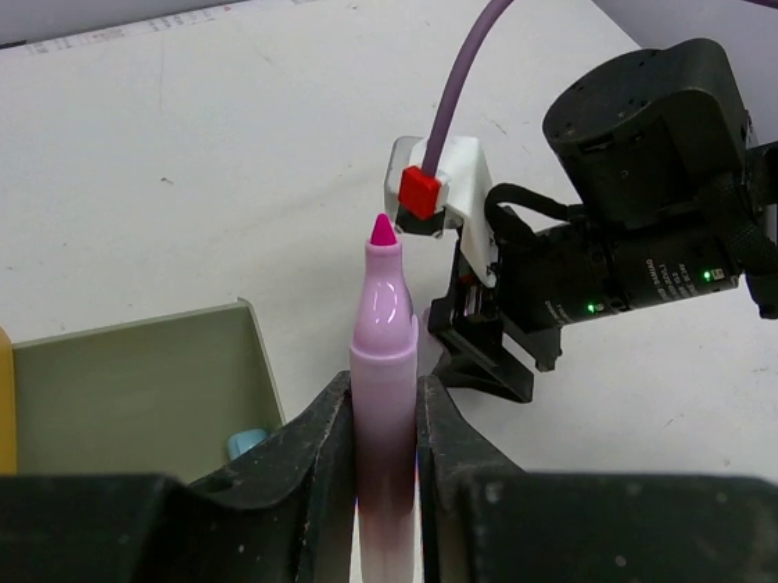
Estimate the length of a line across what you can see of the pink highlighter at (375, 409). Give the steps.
Actual size ≈ 1.3 cm
Edges: (354, 409), (413, 410)
Apparent size = sqrt((413 - 354)^2 + (410 - 409)^2) = 59 px
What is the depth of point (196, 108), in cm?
47.1
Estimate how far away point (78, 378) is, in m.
0.273
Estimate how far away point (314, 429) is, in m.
0.101
